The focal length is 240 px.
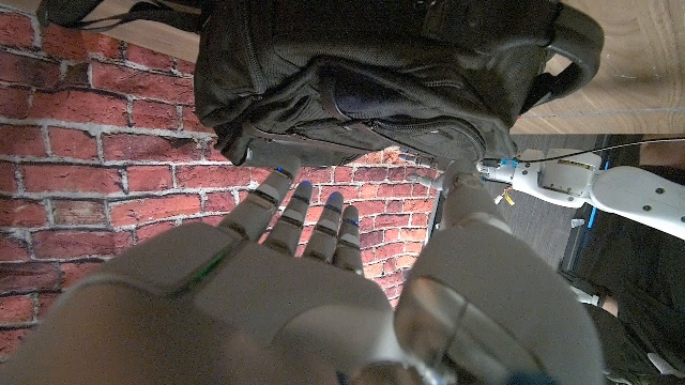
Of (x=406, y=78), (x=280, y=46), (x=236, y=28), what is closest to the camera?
(x=406, y=78)

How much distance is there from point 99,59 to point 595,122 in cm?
112.2

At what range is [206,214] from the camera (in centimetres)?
68.7

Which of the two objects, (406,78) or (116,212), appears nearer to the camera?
(406,78)

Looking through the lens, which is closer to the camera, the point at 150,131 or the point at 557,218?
the point at 150,131

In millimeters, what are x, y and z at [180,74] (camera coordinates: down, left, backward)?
(-296, 421, -602)

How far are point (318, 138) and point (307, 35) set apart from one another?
19.3 cm

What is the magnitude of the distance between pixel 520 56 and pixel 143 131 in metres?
0.72

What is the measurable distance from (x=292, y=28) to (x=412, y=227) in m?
1.11

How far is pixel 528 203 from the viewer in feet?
5.97

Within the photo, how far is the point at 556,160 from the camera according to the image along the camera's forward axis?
40.3cm

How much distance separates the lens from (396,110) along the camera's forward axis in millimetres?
193

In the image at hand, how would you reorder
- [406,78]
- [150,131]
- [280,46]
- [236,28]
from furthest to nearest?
1. [150,131]
2. [236,28]
3. [280,46]
4. [406,78]

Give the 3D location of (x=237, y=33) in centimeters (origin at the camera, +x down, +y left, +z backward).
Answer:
(-13.8, 9.8, -21.2)

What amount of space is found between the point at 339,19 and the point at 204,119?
0.866 feet

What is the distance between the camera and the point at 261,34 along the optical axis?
19.5cm

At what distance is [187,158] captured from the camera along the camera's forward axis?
2.039 feet

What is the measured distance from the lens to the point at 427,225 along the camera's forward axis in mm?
1231

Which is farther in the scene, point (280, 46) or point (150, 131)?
point (150, 131)

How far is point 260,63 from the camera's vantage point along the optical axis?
0.22 metres

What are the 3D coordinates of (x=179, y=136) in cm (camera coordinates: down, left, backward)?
(-15.2, 42.5, -60.4)

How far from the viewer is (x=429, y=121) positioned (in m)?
0.22

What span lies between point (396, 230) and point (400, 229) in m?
0.03
